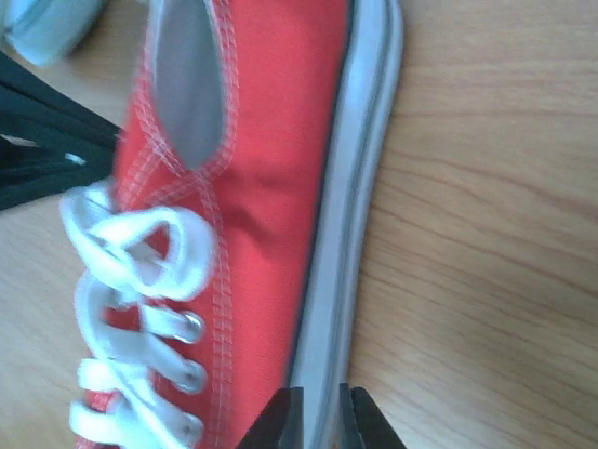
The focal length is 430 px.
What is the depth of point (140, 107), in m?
0.13
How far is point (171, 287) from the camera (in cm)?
11.4
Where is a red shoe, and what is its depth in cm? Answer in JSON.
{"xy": [178, 281], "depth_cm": 11.3}
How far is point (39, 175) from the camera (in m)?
0.16
